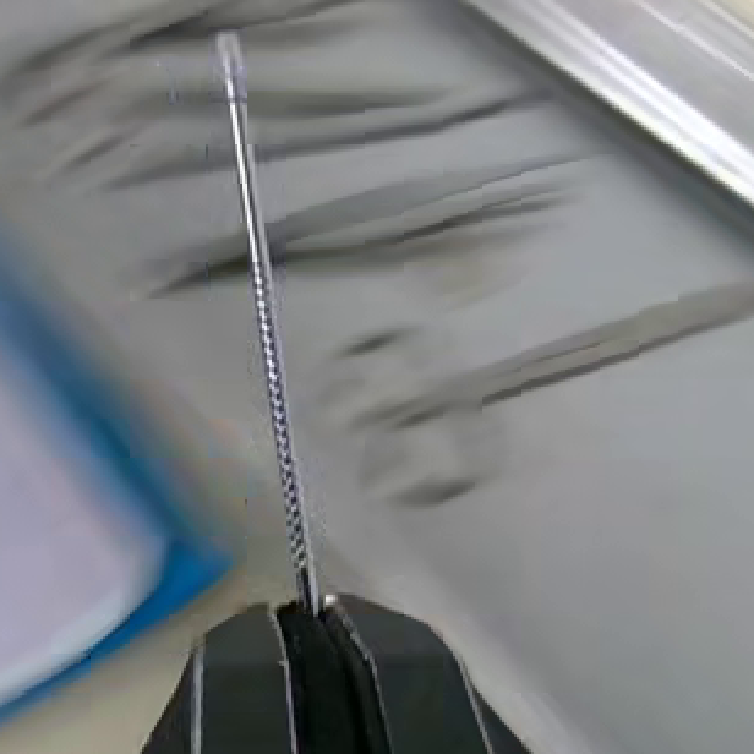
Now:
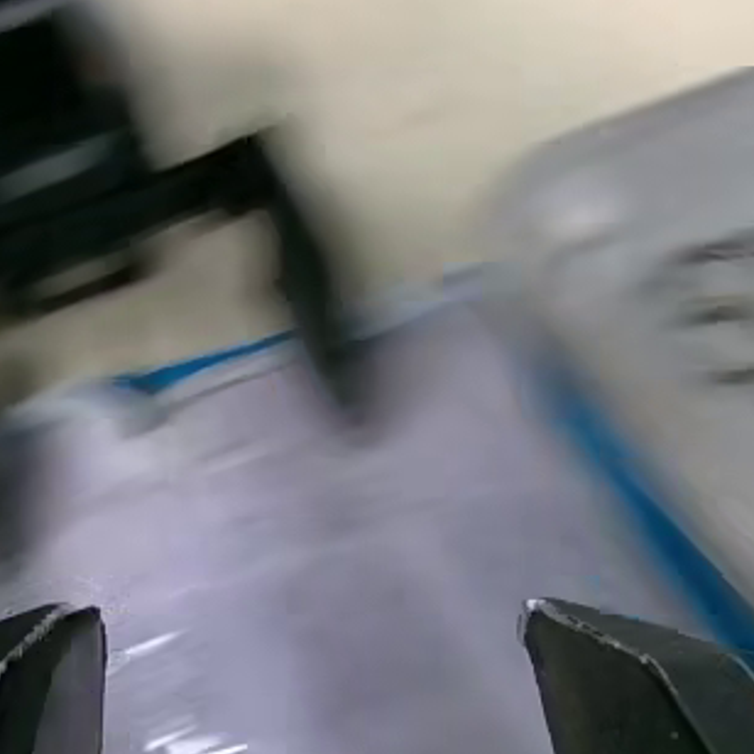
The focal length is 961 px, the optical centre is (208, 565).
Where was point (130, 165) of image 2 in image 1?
out of view
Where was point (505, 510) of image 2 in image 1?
out of view
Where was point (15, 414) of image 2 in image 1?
out of view
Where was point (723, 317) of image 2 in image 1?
[62, 113]
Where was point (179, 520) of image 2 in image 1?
out of view
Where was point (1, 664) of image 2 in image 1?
on the gripper
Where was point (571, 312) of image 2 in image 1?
out of view
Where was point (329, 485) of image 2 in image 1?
out of view
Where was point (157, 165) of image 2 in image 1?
out of view
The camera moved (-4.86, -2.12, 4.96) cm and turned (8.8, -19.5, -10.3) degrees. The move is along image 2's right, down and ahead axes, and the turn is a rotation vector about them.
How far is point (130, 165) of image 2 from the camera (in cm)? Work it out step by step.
Same point in image 1: out of view, so can't triangulate
Depth: about 20.3 cm
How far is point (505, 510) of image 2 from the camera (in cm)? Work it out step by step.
Same point in image 1: out of view, so can't triangulate
Depth: about 17.9 cm
